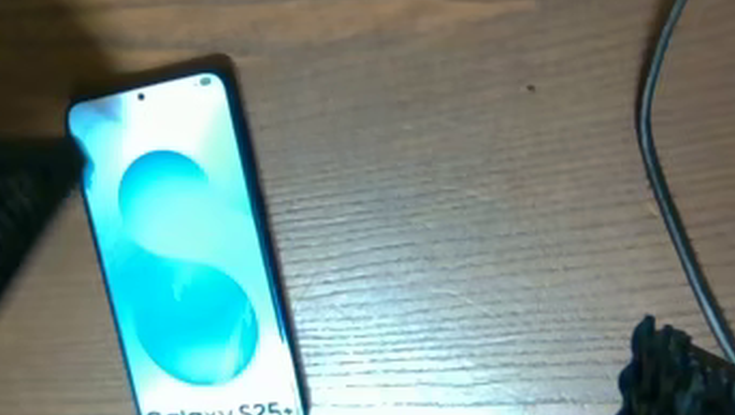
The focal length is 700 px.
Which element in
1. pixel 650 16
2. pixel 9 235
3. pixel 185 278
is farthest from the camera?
pixel 185 278

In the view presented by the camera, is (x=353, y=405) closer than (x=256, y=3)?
No

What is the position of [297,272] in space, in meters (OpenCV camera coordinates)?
(-0.029, 0.026, 0.287)

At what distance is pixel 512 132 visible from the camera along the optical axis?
0.269 m

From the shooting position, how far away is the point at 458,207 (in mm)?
276

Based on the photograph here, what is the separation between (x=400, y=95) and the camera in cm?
26.9

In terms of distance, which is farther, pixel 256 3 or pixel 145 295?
pixel 145 295

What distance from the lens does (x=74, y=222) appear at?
0.957ft

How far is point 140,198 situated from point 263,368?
87 mm

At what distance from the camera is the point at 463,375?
11.41 inches

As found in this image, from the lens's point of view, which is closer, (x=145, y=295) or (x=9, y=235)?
(x=9, y=235)

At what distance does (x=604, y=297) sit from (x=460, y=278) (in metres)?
0.052

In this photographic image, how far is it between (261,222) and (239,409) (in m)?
0.082

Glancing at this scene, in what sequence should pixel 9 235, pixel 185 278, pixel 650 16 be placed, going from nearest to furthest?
pixel 9 235 < pixel 650 16 < pixel 185 278

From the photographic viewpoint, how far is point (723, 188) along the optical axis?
0.875 ft

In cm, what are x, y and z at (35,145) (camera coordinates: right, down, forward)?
(-11.5, -2.1, 22.6)

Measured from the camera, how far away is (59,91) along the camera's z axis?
11.01 inches

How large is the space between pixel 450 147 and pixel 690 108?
0.082m

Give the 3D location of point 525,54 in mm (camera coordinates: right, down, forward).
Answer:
(56, -56, 262)

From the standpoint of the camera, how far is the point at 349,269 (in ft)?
0.935

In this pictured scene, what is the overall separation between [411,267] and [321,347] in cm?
5.1

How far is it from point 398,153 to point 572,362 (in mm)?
103

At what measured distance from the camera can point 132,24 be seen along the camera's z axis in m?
0.271
